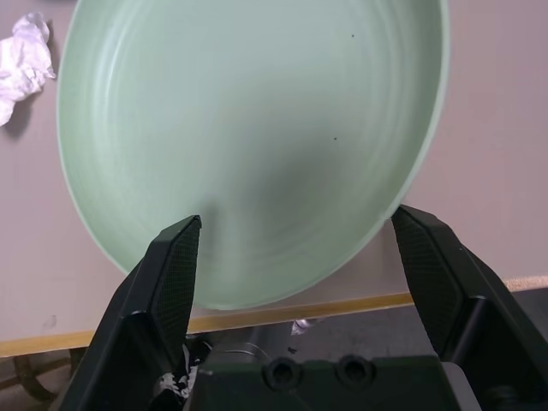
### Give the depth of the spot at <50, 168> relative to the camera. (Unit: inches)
9.5 inches

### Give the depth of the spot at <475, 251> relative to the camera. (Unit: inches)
5.1 inches

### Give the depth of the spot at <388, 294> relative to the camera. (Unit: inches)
5.6 inches

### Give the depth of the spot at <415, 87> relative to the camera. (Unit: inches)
5.2 inches

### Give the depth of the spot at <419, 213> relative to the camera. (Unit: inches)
4.4 inches

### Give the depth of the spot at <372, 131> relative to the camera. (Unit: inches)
5.6 inches

